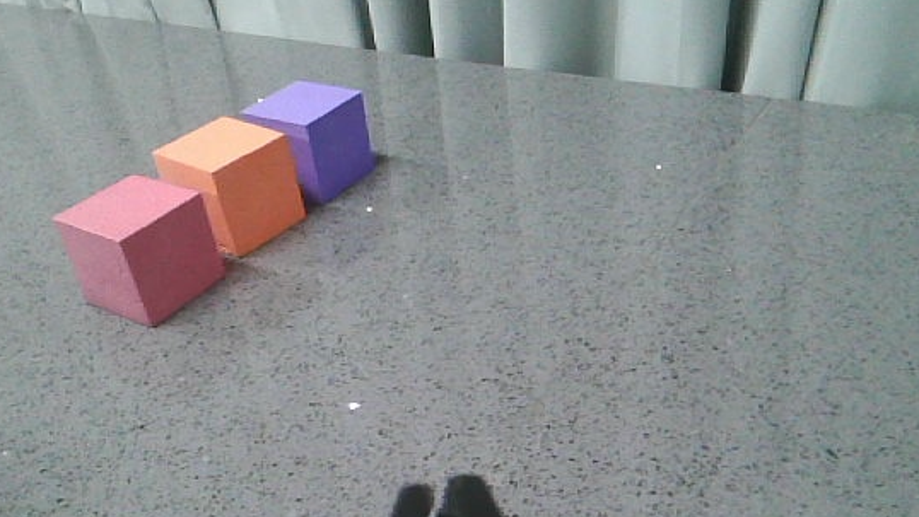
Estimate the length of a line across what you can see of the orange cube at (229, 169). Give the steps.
Actual size ≈ 8.4 cm
Opposite edges: (206, 125), (267, 239)
Size in the image = √((267 − 206)² + (239 − 125)²) = 129 px
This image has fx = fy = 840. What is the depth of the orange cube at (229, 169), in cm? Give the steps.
Depth = focal length × actual size ÷ size in the image = 840 × 8.4 ÷ 129 = 54.7 cm
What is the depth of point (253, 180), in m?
0.523
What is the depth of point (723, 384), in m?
0.395
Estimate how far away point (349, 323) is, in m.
0.465
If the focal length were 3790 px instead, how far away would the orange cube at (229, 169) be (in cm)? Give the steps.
Depth = focal length × actual size ÷ size in the image = 3790 × 8.4 ÷ 129 = 246.8 cm
